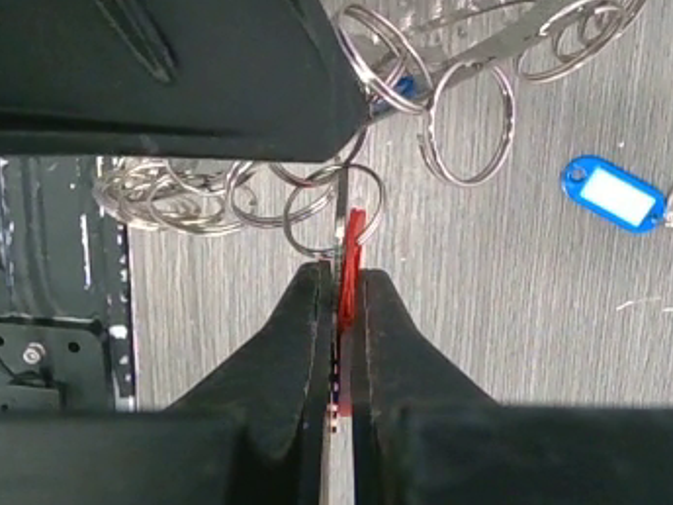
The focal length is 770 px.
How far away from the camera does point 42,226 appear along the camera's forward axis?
15.03 inches

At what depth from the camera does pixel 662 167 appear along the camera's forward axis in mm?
335

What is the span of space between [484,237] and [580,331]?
67 mm

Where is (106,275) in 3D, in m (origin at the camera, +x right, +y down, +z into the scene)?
(-0.114, 0.011, 0.387)

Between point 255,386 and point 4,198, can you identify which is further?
point 4,198

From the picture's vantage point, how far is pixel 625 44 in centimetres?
31.7

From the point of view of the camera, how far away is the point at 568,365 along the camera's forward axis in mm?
377

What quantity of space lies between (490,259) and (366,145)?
0.259 feet

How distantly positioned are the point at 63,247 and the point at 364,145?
15.9cm

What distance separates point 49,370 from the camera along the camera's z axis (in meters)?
0.406

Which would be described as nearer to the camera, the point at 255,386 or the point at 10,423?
the point at 10,423

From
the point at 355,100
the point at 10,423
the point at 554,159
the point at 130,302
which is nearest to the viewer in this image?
the point at 10,423

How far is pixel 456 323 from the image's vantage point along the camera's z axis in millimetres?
375

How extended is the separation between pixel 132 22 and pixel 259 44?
20 millimetres

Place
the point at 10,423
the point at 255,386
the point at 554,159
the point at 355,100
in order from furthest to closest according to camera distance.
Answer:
the point at 554,159
the point at 355,100
the point at 255,386
the point at 10,423

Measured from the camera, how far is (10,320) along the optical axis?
15.78 inches

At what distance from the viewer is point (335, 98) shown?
116 millimetres

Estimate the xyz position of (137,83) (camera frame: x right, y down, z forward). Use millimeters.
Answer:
(-25, -21, 94)

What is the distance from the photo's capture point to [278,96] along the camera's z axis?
0.357 feet

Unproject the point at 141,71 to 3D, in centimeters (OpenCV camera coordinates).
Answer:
(-2.4, -2.2, 9.4)

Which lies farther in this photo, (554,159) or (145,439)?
(554,159)

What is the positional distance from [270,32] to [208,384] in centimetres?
4.8

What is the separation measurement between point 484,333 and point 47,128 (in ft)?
1.018
